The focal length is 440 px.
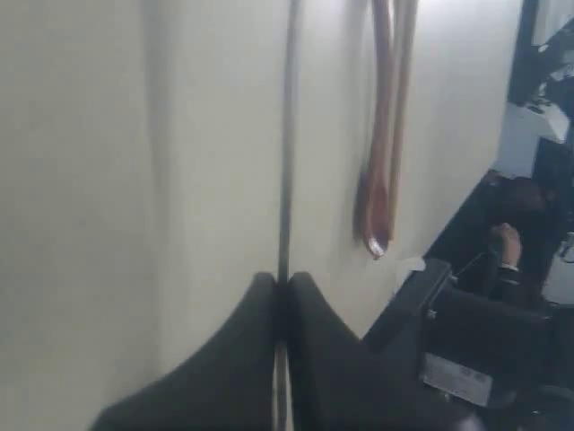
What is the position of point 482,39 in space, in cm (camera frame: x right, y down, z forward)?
(22.5, -17.7, 50.8)

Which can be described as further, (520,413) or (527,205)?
(527,205)

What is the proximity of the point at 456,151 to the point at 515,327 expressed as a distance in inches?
8.13

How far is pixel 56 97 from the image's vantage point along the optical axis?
0.113 meters

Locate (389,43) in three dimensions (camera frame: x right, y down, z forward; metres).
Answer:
(0.061, -0.090, 0.262)

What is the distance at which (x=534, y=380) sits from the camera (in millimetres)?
371

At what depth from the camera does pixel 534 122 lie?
161.1cm

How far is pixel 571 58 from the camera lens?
54.89 inches

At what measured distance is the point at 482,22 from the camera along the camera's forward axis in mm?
491

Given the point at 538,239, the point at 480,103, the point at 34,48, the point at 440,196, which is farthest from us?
the point at 538,239

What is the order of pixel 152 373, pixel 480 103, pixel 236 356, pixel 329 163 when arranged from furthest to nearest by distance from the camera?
pixel 480 103, pixel 329 163, pixel 152 373, pixel 236 356

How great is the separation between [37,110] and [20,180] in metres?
0.018

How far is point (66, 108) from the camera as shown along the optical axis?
116 mm

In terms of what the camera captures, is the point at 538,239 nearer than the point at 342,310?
No

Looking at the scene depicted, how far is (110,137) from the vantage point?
12.9cm

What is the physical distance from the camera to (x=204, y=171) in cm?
16.5

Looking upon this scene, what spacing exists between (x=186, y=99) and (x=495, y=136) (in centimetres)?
69.9

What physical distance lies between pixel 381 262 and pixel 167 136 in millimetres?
256

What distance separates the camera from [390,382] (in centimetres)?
6.6

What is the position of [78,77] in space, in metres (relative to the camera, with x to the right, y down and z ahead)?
(-0.054, -0.031, 0.117)

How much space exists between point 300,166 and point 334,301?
0.113 meters

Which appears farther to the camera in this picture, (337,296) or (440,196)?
(440,196)

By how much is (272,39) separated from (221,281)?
4.06 inches
